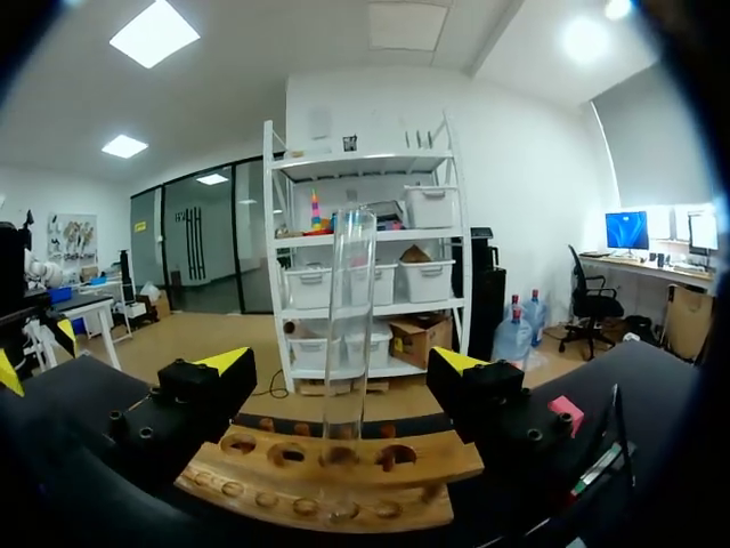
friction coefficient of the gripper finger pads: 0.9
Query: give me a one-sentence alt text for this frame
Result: A clear tube stands upright in a holder between two black and yellow gripper fingers, with an office and storage shelves behind.
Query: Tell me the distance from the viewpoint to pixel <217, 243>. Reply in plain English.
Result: I'd estimate 3.23m.
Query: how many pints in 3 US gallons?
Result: There are 24 US pints in 3 US gallons.
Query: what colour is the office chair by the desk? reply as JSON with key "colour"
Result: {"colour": "black"}
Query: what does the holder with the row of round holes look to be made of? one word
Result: Wood
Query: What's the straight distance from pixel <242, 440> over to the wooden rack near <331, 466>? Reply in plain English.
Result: Estimated: 0.06m.
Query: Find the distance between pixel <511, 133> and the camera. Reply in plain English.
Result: It's about 1.58m away.
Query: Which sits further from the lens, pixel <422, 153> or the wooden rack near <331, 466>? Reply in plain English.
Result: Pixel <422, 153> sits farther back.
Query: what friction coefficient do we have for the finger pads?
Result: The finger pads have a friction coefficient of 0.9.
